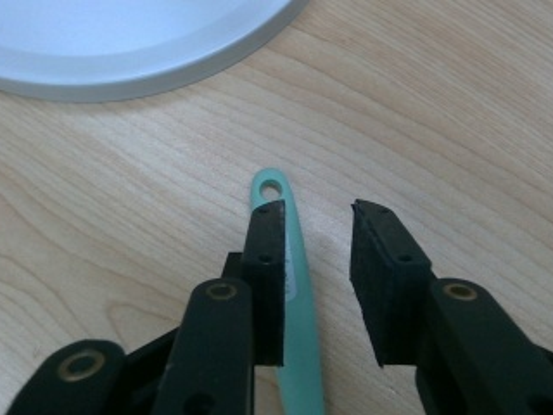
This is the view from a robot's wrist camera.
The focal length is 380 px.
Prompt: In this picture, how far from the camera is the slim teal handle near (298,293)? Give it in centimeters. Reply in plain English.
Response: The distance between the lens and the slim teal handle near (298,293) is 12.9cm.

Prompt: From the camera, how far is point (348,213)? Give it in centimeters. Reply in plain English.
Response: The camera depth at point (348,213) is 13.9cm.

Prompt: Using depth, how far is the slim teal handle near (298,293) from point (356,33)? Give it in centimeters. Reply in plain English.
Response: The vector from the slim teal handle near (298,293) to point (356,33) has a length of 10.7cm.

Prompt: What's the camera depth reading for point (166,101)? Give it in centimeters. Reply in plain English.
Response: Point (166,101) has a depth from the camera of 14.7cm.

